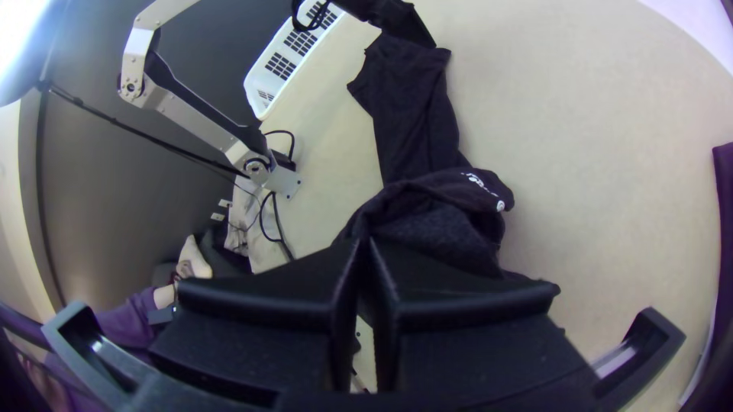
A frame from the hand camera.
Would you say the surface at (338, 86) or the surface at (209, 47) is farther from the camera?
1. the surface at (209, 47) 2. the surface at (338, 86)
1

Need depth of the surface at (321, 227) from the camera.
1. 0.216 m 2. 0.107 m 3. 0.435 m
3

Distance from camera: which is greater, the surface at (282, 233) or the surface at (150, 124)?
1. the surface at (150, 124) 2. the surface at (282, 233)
1

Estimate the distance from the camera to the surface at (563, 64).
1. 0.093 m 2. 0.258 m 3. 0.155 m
2

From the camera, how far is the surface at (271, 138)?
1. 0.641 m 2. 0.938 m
1

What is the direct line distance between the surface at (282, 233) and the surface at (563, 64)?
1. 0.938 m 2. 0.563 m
2

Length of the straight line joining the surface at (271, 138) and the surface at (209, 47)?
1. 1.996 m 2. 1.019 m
2

